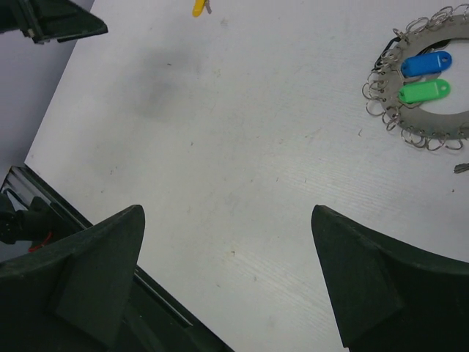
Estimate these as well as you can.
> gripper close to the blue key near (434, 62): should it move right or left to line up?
Right.
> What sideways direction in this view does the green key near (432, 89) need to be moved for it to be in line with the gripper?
Left.
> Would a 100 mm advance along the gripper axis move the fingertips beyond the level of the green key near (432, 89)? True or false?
False.
